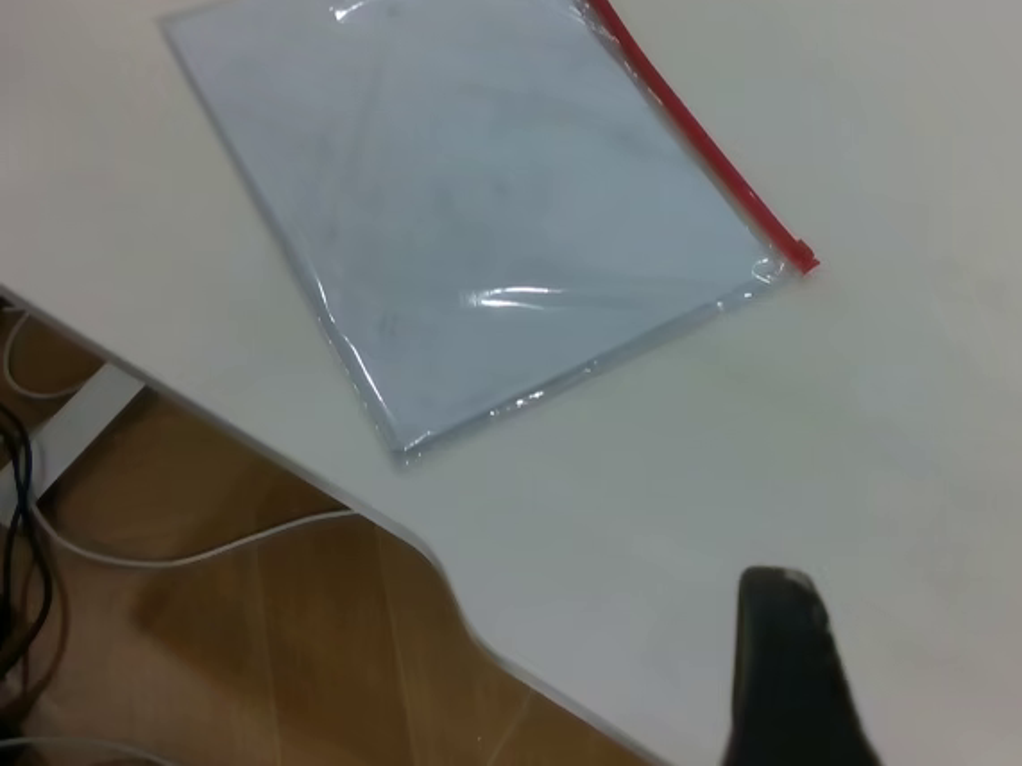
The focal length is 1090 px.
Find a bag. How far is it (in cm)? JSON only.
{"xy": [484, 195], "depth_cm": 57.4}
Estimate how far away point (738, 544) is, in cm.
48.3
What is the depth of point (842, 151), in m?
0.596
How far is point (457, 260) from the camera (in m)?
0.553
